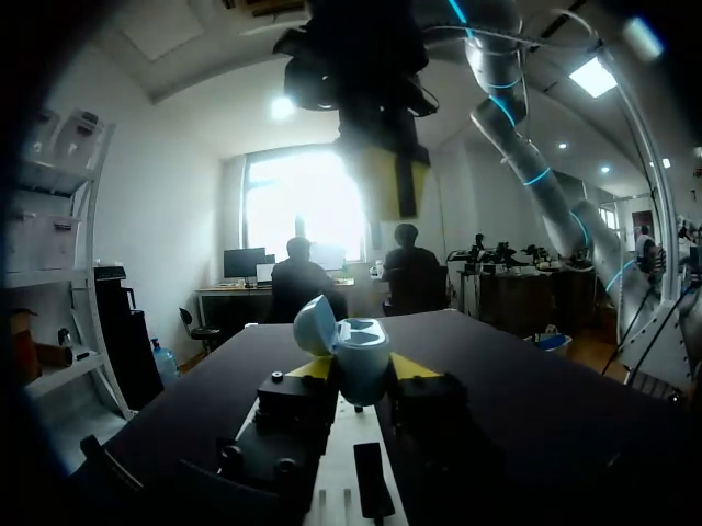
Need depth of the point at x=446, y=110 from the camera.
2.06 metres
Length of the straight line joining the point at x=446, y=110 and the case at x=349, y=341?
2.86 metres
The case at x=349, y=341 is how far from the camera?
0.10 metres
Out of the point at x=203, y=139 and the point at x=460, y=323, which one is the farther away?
The point at x=203, y=139
